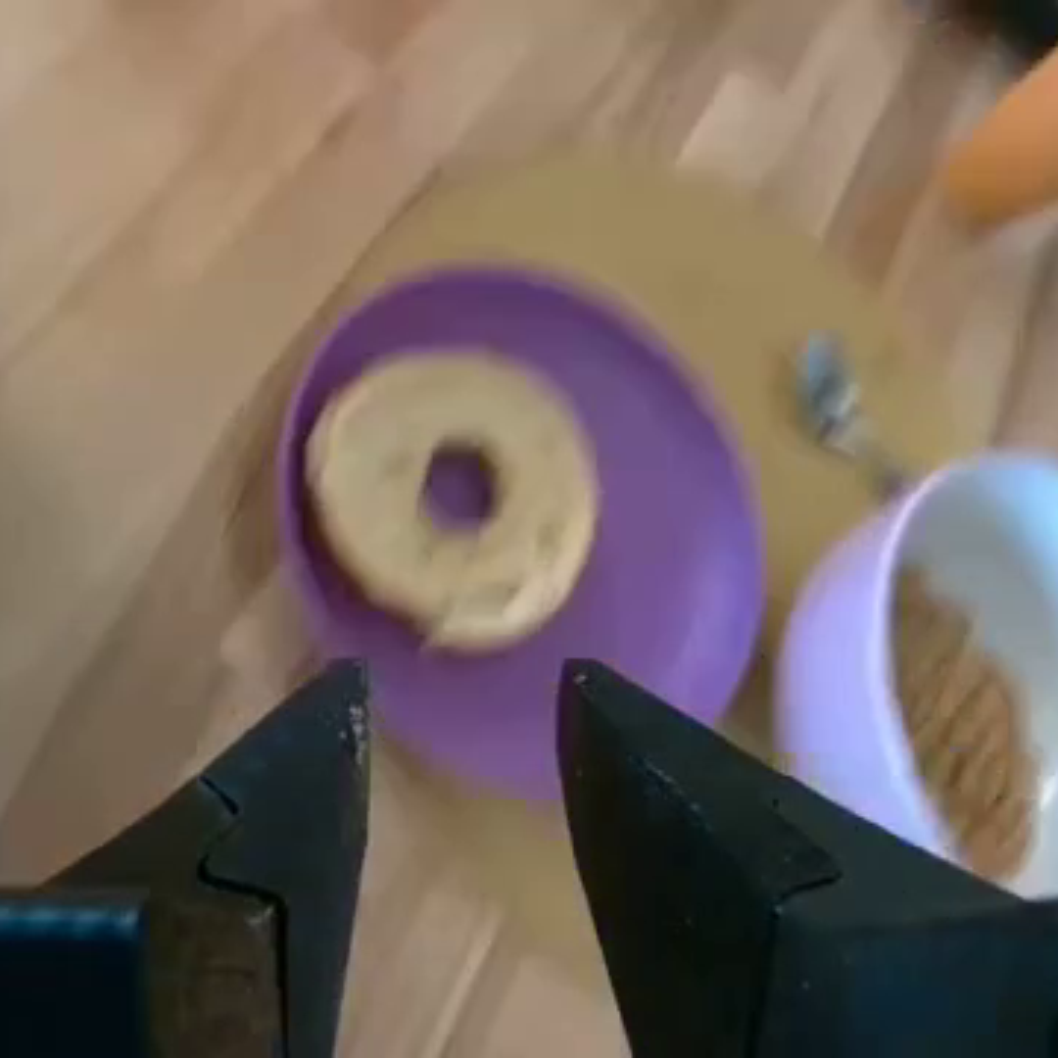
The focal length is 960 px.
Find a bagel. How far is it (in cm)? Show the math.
Location: (480, 577)
Edges: (349, 382), (565, 598)
Apparent span = sqrt((565 - 349)^2 + (598 - 382)^2) = 305 px
True span: about 10.6 cm
Distance = focal length * true span / apparent span = 960 * 10.6 / 305 = 33.4 cm
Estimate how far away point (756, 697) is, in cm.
38.6
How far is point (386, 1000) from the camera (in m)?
0.301
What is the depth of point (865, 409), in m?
0.461
